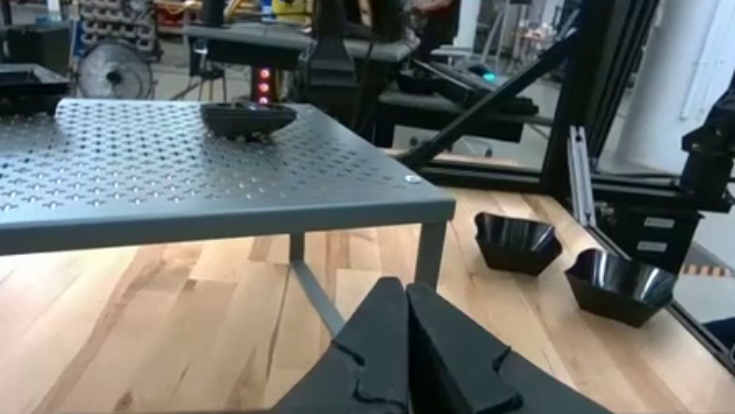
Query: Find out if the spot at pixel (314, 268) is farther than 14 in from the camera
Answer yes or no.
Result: Yes.
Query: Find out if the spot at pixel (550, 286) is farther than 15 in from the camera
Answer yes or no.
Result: Yes.
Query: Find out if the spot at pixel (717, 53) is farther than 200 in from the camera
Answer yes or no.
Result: No.
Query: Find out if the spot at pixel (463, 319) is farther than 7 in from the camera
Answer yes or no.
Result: No.
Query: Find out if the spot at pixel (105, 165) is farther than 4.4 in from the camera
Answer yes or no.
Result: Yes.
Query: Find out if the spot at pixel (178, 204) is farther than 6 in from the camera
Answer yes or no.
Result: Yes.
